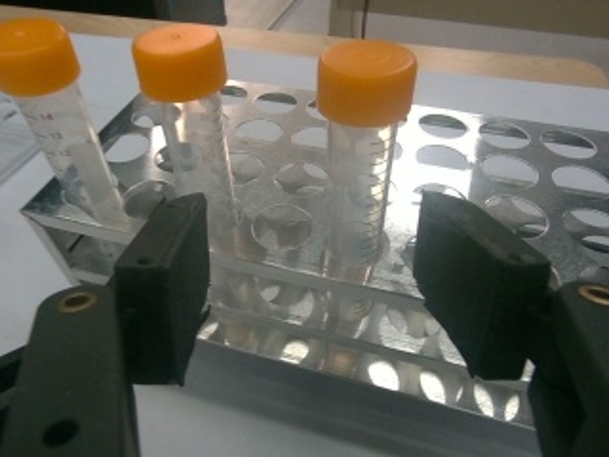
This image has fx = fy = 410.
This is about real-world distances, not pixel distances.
distance from the spot at pixel (349, 286) to the spot at pixel (552, 221) is roughly 6.9 cm
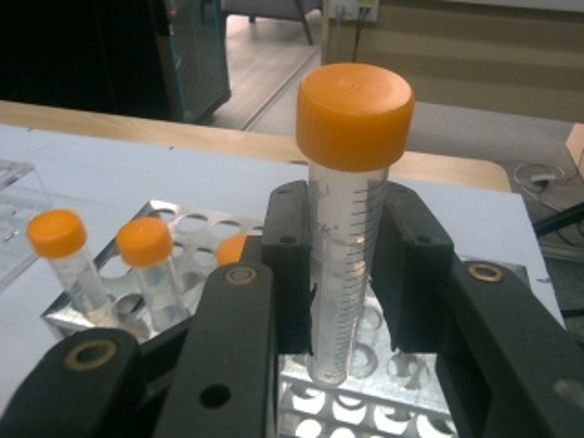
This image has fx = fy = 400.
distance from the spot at pixel (500, 52) to the spot at pixel (130, 17) is roughly 123.7 cm
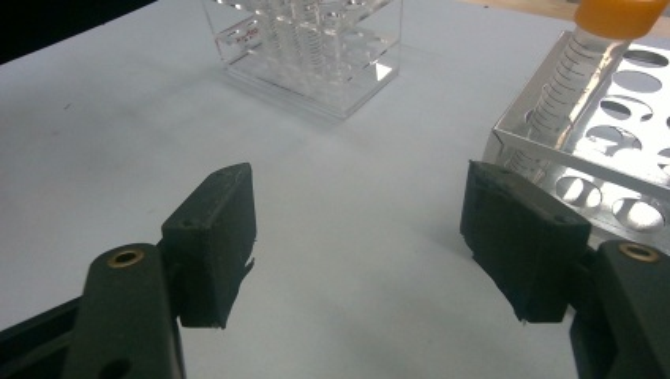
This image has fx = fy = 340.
distance from the spot at pixel (37, 292) to the spot at pixel (163, 87) is roughly 20.5 cm
